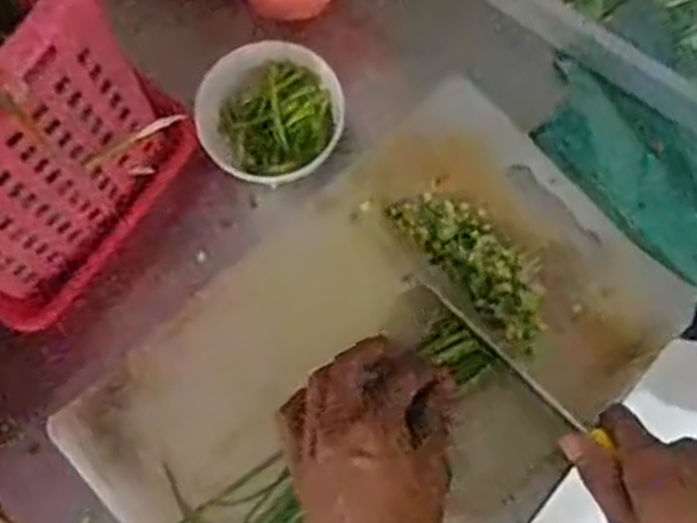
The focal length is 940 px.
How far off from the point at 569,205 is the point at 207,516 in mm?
301

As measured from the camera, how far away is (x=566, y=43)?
629 mm

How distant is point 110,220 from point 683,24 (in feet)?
1.316

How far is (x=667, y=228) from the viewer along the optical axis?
0.600 metres

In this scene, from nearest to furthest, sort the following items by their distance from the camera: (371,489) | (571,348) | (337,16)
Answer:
(371,489) → (571,348) → (337,16)

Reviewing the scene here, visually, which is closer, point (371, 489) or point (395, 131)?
point (371, 489)

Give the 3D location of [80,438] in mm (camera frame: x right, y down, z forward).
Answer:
(-162, 108, 596)

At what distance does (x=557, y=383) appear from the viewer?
57.4 centimetres

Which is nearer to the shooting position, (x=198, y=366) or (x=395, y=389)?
(x=395, y=389)

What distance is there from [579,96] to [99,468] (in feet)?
1.274

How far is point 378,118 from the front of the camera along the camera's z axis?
0.640 metres

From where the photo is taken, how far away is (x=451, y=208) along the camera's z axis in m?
0.608

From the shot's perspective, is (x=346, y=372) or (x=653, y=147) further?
(x=653, y=147)

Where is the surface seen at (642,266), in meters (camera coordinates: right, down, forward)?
(0.191, 0.003, 0.594)

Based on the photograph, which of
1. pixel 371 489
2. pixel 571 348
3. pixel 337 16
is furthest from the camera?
pixel 337 16

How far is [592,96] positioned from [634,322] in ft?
0.512

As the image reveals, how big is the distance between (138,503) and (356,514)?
0.159 m

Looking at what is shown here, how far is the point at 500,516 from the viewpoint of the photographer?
1.895 feet

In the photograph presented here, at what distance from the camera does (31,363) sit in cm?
60.6

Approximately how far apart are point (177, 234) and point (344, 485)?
0.683ft

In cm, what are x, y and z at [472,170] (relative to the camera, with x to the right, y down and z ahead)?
(8.4, -6.1, 62.4)

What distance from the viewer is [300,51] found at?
60.9 centimetres

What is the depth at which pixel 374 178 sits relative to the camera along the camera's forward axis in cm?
63.0
